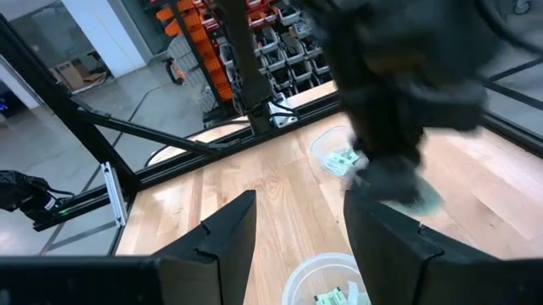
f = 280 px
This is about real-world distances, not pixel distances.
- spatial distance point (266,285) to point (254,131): 0.381m.
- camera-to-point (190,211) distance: 0.560m.
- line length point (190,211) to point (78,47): 6.133m.
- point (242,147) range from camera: 0.673m.
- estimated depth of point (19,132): 5.201m.
